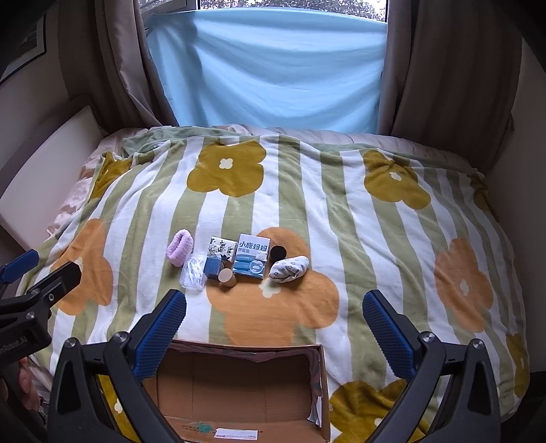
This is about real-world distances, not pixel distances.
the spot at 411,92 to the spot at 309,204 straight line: 67.1cm
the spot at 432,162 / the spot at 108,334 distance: 117.3cm
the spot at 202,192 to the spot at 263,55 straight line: 67.3cm
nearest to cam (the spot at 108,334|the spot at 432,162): the spot at 108,334
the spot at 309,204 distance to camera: 53.0cm
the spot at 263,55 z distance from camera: 66.2cm
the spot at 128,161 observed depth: 60.4cm
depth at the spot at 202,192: 55.3cm
